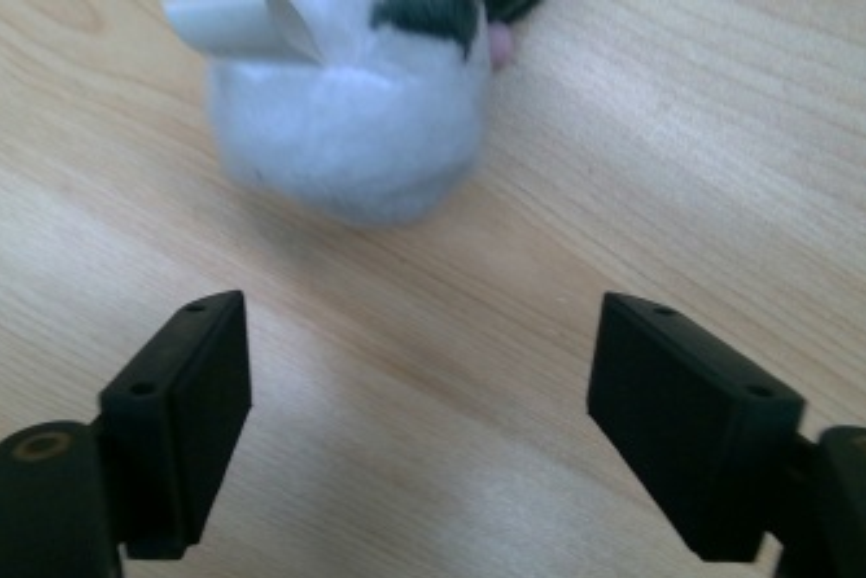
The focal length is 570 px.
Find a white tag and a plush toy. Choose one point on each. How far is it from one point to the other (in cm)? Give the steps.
White tag: pixel (232, 29), depth ≈ 8.0 cm
Plush toy: pixel (346, 79), depth ≈ 8.8 cm
Gap across the image ≈ 1.6 cm
Depth gap = 8.8 - 8.0 = 0.8 cm
Straight-line distance = sqrt(gap across the image^2 + depth gap^2) = sqrt(1.6^2 + 0.8^2) = 1.8 cm
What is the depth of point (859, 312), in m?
0.141
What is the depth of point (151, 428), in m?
0.068
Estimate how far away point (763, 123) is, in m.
0.136
